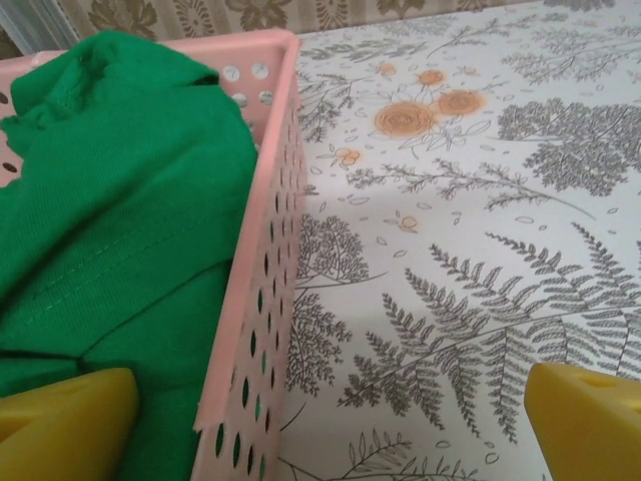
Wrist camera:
The green t-shirt seen at (111,200) — depth?
Answer:
110 millimeters.
What distance separates pixel (556,106) from the camera?
Answer:
255 millimeters.
Please give distance of the basket wall seen at (262,301) from the green t-shirt seen at (111,200).
Answer:
52 millimeters.
Can you measure pixel (592,461) to pixel (537,30)?
Answer:
351 millimeters.
